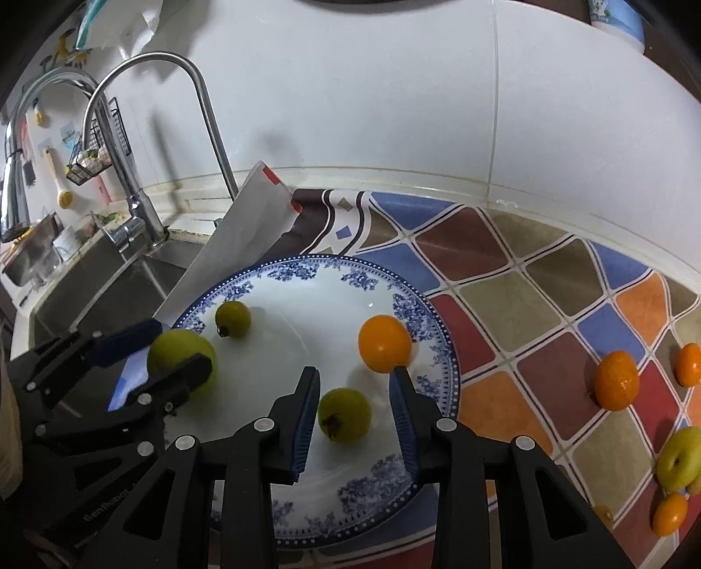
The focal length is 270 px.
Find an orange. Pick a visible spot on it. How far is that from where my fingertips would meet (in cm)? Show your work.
Where the fingertips would meet: pixel (356, 375), depth ≈ 12.9 cm
Orange: pixel (384, 343), depth ≈ 15.1 cm
Forward = object depth - fingertip depth = 15.1 - 12.9 = 2.2 cm
Right of the fingertips ≈ 1.6 cm
Down from the fingertips ≈ -1.3 cm
Straight-line distance = sqrt(forward^2 + right^2 + down^2) = sqrt(2.2^2 + 1.6^2 + (-1.3)^2) = 3.0 cm
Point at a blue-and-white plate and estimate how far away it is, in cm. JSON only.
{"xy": [377, 477], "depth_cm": 11.5}
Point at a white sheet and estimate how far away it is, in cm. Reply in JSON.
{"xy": [237, 244], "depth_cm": 23.4}
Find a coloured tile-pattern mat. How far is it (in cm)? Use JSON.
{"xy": [548, 306], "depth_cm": 18.5}
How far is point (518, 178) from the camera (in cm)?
19.5
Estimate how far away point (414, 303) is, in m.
0.188
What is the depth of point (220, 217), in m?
0.360
